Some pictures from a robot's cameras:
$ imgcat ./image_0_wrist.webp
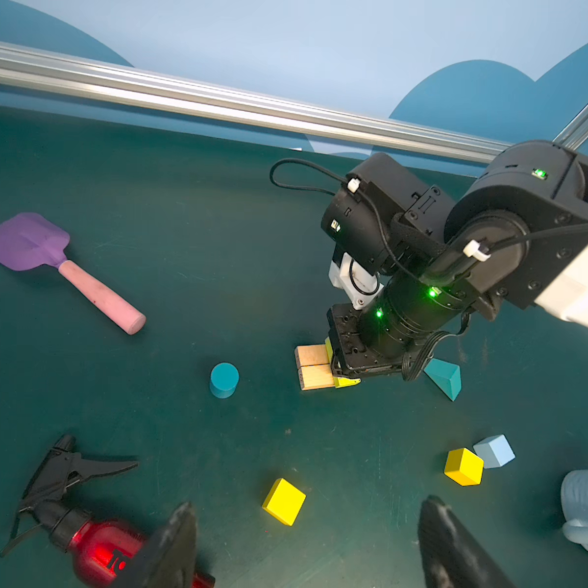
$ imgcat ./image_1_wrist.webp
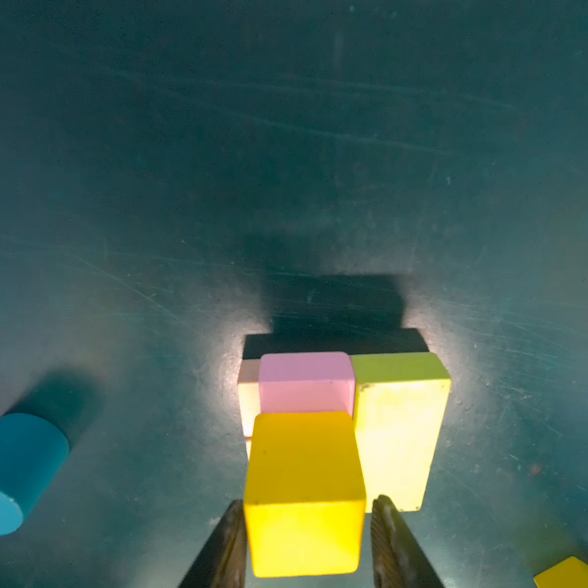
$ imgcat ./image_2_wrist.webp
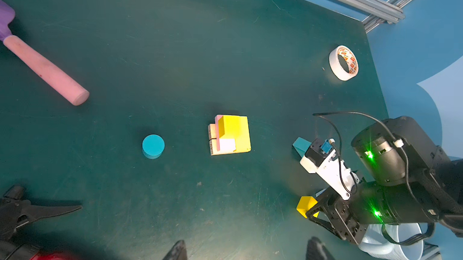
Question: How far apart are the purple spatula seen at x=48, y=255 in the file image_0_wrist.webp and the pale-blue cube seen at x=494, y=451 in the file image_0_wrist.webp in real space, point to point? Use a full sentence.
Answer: The pale-blue cube seen at x=494, y=451 in the file image_0_wrist.webp lies at a distance from the purple spatula seen at x=48, y=255 in the file image_0_wrist.webp of about 57.5 centimeters.

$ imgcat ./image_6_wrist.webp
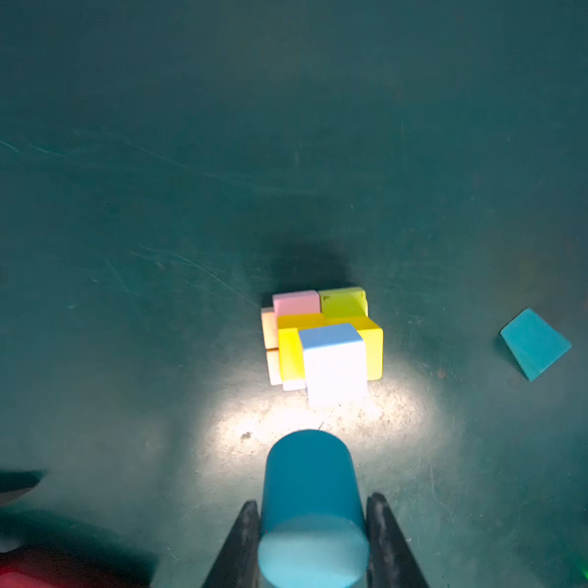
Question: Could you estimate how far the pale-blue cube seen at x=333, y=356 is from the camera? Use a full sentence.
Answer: Along the camera's viewing axis, the pale-blue cube seen at x=333, y=356 is 16.5 centimeters out.

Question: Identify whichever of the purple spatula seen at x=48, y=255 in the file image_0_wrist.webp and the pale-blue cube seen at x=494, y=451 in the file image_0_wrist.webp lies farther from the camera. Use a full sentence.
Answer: Seen from the camera, of the purple spatula seen at x=48, y=255 in the file image_0_wrist.webp and the pale-blue cube seen at x=494, y=451 in the file image_0_wrist.webp the further one is the pale-blue cube.

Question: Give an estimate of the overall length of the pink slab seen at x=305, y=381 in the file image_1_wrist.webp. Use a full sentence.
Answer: The length of the pink slab seen at x=305, y=381 in the file image_1_wrist.webp is about 3.0 centimeters.

